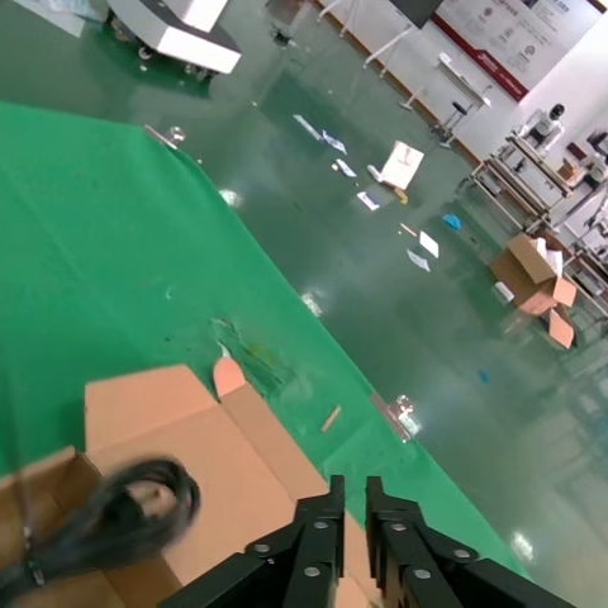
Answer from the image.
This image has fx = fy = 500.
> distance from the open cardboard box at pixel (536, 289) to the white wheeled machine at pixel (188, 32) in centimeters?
293.7
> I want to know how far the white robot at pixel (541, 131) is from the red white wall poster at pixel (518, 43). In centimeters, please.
126.5
